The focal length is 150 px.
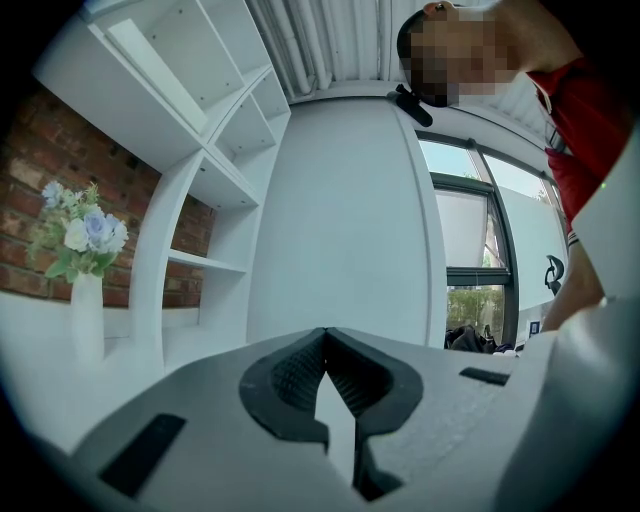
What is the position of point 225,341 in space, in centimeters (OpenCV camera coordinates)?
(-33.9, 30.7, 43.9)

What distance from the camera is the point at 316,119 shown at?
3.570 feet

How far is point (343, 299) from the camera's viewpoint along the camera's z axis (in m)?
0.728

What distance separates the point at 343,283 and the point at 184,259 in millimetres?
647

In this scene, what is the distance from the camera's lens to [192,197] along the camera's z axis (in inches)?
20.23

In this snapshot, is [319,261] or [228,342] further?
[319,261]

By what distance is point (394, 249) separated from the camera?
2.438 feet

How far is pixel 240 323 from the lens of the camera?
443 millimetres

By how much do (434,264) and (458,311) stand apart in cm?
76.6

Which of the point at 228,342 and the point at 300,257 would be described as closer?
the point at 228,342

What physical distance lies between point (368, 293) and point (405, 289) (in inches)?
7.53

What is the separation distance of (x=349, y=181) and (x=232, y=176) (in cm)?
69.7

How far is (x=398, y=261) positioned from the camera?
0.726m

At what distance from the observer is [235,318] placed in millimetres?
450

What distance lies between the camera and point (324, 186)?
89.1cm

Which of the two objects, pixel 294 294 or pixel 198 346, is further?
pixel 294 294

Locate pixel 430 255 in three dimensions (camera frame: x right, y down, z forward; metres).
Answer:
(0.577, 0.004, 0.699)

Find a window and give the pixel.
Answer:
(465, 241)
